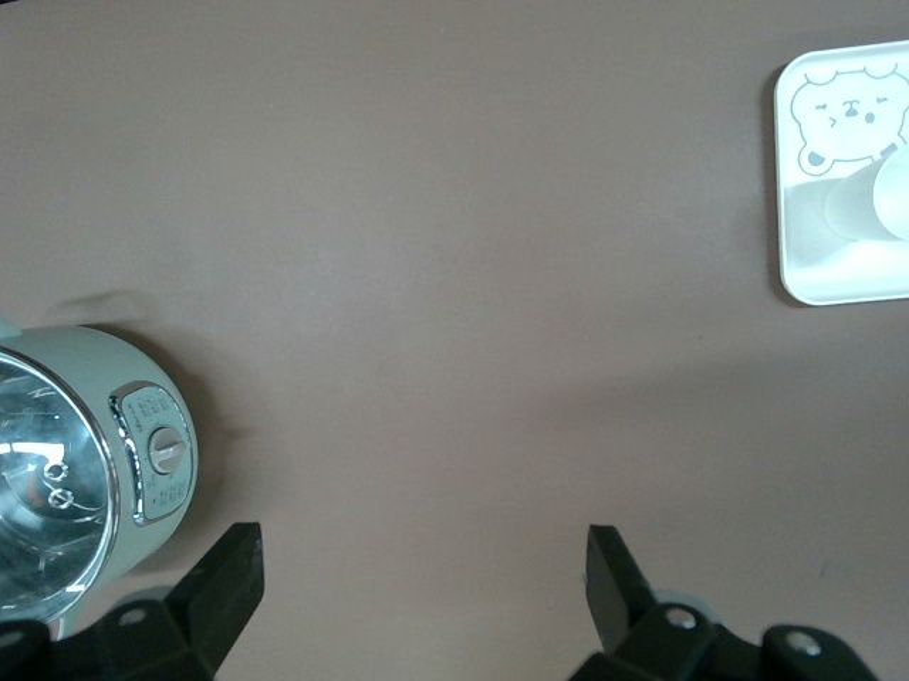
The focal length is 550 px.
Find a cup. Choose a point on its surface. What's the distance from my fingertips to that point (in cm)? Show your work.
Where the fingertips would meet: pixel (424, 554), depth ~ 16.4 cm
Cup: pixel (867, 206), depth ~ 42.4 cm
Forward = object depth - fingertip depth = 42.4 - 16.4 = 26.0 cm
Right of the fingertips ~ 32.8 cm
Down from the fingertips ~ -17.2 cm
Straight-line distance = sqrt(forward**2 + right**2 + down**2) = sqrt(26.0**2 + 32.8**2 + (-17.2)**2) = 45.3 cm
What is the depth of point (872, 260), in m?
0.495
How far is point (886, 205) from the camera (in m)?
0.412
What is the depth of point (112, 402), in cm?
44.4
